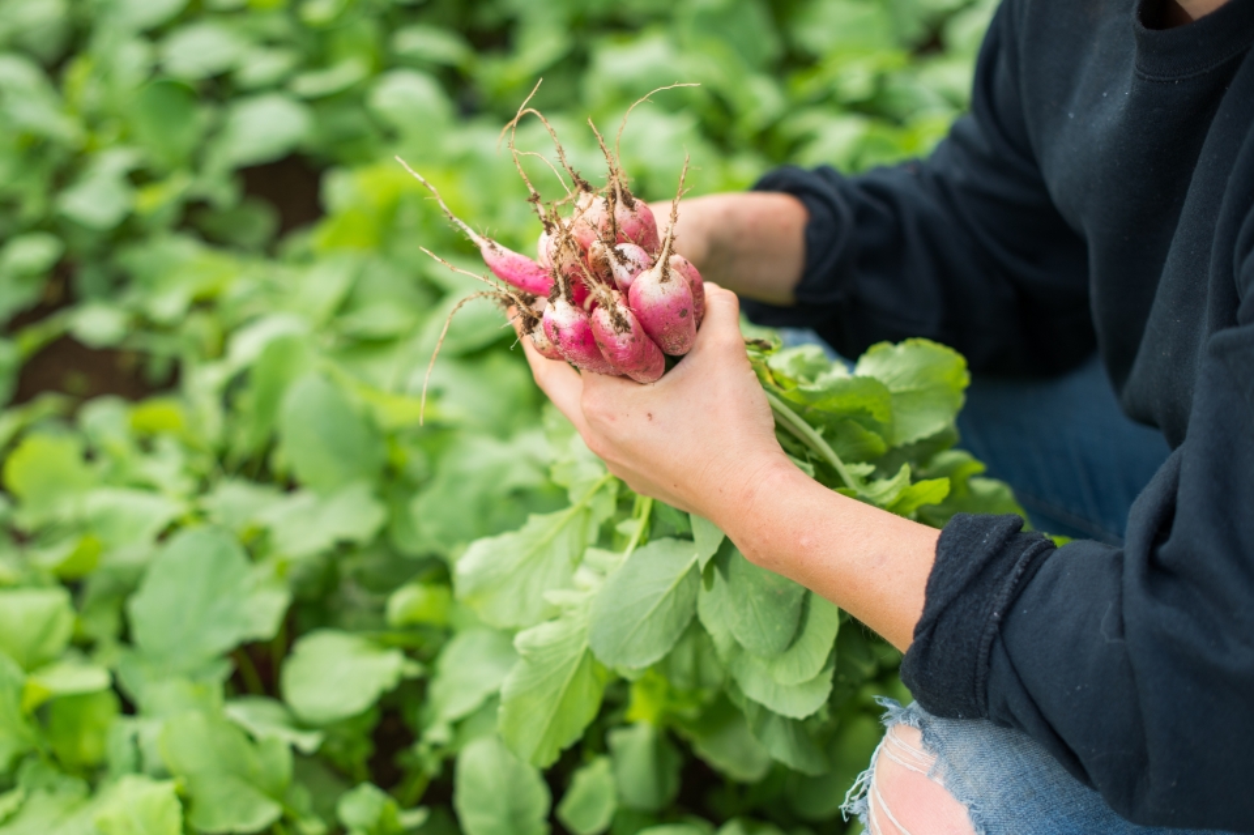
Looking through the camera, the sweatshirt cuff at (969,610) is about 67 cm away.
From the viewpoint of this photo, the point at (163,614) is 108 cm away.
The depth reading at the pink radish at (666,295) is 73 cm.
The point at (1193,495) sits 62 cm from the camera.
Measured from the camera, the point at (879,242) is 102 cm away.
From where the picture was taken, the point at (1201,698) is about 62 cm away.
